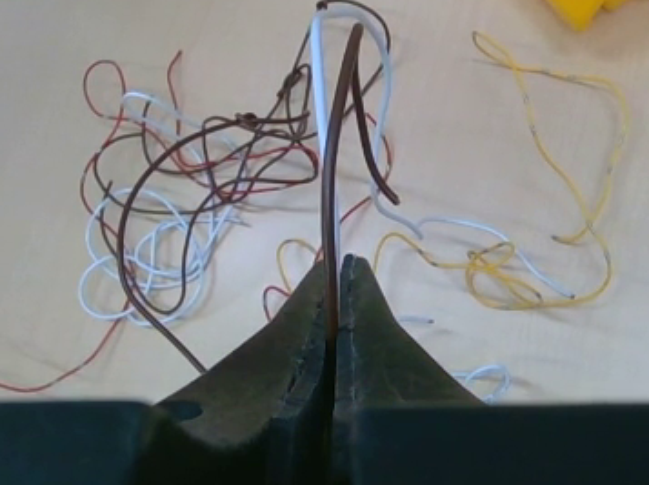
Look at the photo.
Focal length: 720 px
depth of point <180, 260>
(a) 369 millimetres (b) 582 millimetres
(a)

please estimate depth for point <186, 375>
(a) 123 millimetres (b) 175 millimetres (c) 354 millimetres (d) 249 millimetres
(c)

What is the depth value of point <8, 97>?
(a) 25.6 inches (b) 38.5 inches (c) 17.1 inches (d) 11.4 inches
(c)

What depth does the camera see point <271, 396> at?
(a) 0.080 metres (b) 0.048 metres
(a)

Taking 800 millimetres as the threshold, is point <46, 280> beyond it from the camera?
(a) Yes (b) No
(b)

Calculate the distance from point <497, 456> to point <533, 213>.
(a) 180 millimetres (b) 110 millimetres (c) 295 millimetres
(c)

